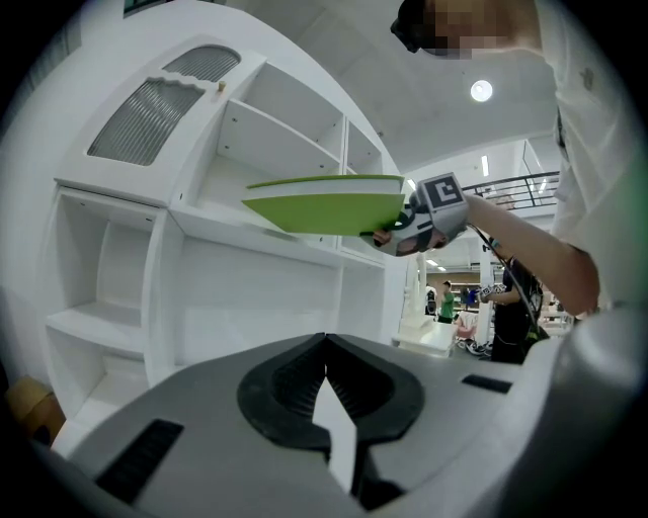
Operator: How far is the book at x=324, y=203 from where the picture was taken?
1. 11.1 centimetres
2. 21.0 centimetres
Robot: 2. 21.0 centimetres
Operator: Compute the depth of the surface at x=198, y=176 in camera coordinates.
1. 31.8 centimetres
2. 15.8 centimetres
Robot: 1. 31.8 centimetres
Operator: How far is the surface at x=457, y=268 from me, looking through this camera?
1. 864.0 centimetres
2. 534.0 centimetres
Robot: 2. 534.0 centimetres
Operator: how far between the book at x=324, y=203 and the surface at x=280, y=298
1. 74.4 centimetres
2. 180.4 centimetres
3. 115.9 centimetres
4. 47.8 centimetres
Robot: 4. 47.8 centimetres
